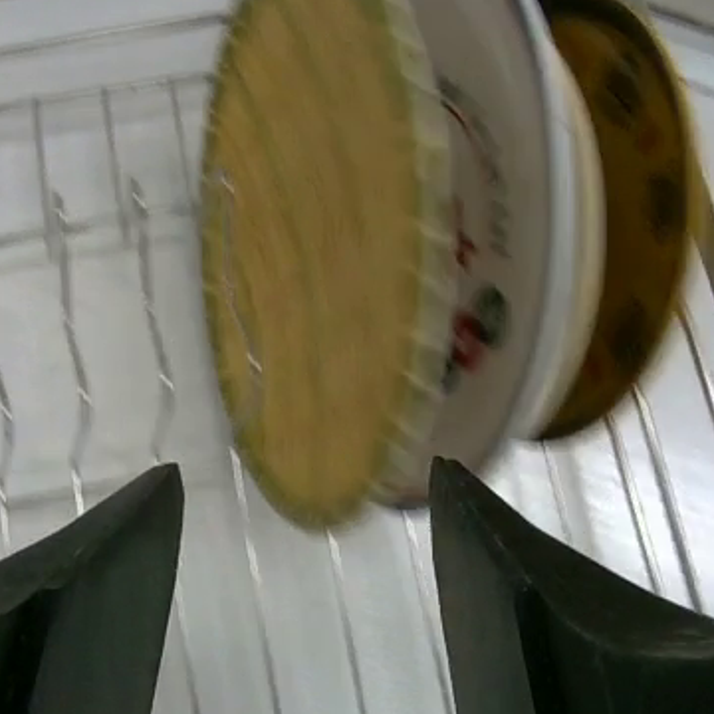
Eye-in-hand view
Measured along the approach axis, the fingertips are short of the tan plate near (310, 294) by 84 millimeters.
